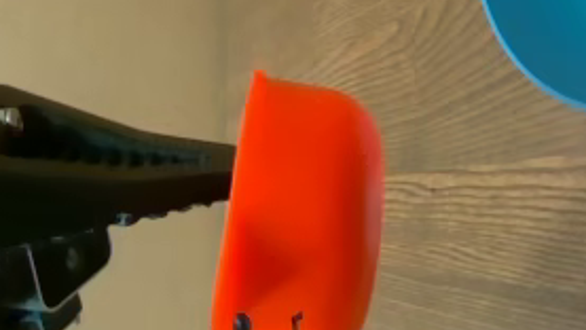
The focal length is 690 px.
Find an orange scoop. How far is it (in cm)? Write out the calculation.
Pixel: (303, 212)
Edges: (229, 209), (380, 233)
Size in the image = √((380 − 229)² + (233 − 209)²) = 153 px
Real size ≈ 3.0 cm
Distance = focal length × real size ÷ size in the image = 690 × 3.0 ÷ 153 = 13.5 cm
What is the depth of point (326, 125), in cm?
13.1
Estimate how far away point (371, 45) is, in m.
0.579
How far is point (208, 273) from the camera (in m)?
0.976
